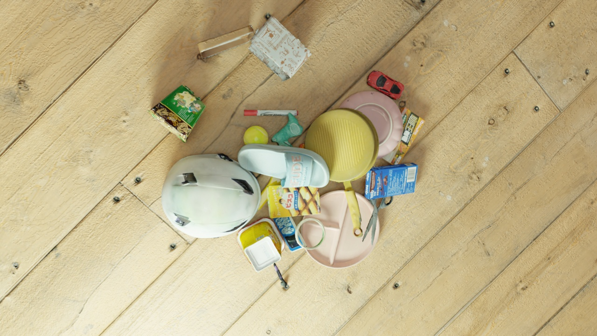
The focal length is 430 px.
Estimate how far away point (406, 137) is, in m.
1.191
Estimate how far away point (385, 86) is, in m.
1.158
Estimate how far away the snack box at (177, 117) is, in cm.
108.2
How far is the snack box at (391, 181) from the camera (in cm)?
119.2
